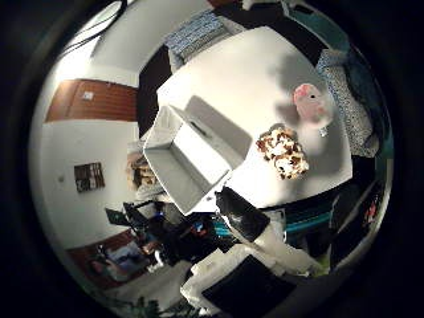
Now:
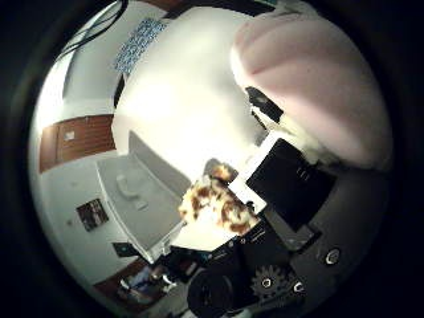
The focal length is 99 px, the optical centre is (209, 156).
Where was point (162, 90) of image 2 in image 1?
[243, 77]
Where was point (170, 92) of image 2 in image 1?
[250, 81]
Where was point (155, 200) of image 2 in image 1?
[223, 145]
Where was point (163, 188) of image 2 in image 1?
[224, 142]
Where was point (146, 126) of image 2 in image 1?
[219, 95]
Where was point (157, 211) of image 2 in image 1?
[227, 151]
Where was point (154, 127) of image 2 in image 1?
[229, 98]
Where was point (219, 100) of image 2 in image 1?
[283, 97]
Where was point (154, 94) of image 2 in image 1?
[234, 77]
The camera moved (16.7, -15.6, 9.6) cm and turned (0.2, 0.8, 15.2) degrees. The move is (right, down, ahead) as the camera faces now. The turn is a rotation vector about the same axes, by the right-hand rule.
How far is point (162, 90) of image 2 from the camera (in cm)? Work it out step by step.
Same point in image 1: (243, 77)
Lens distortion: too large to triangulate
Depth by eye ≈ 21.8 cm
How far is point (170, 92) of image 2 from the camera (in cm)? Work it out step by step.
Same point in image 1: (250, 81)
Lens distortion: too large to triangulate
Depth by eye ≈ 20.8 cm
